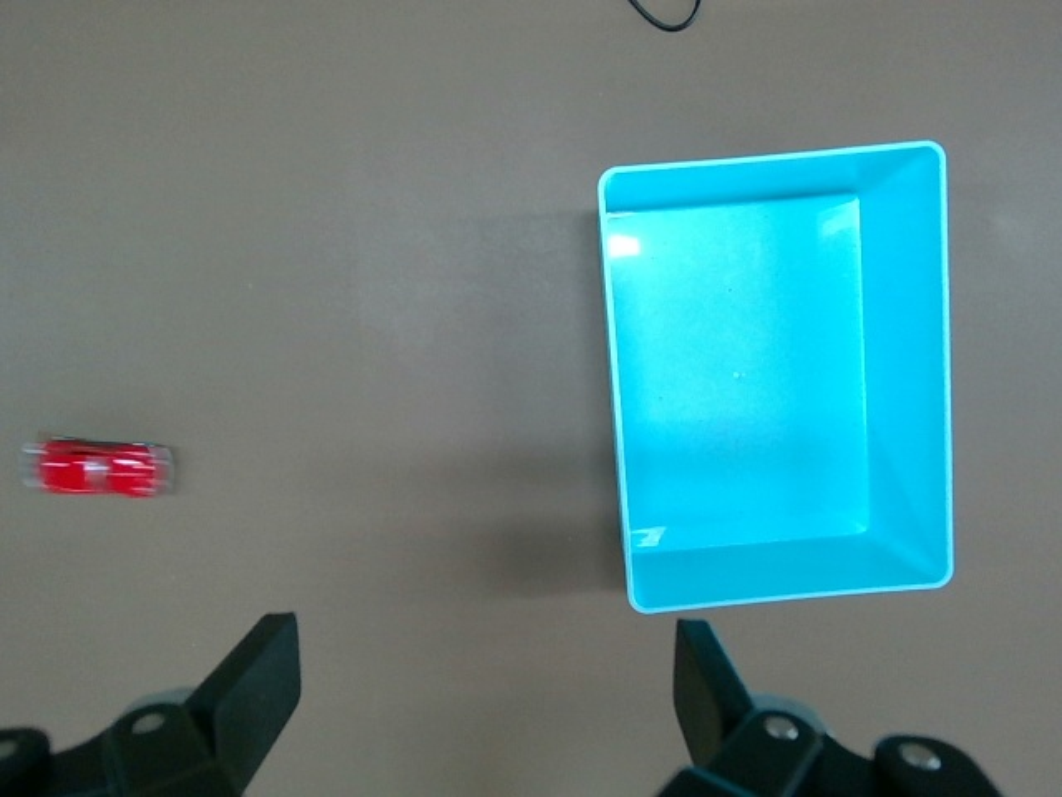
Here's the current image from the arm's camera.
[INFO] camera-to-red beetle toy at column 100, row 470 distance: 53.4 centimetres
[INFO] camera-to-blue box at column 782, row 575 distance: 50.3 centimetres
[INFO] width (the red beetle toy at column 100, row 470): 4.3 centimetres
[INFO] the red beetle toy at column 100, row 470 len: 13.4 centimetres
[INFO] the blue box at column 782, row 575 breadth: 25.1 centimetres
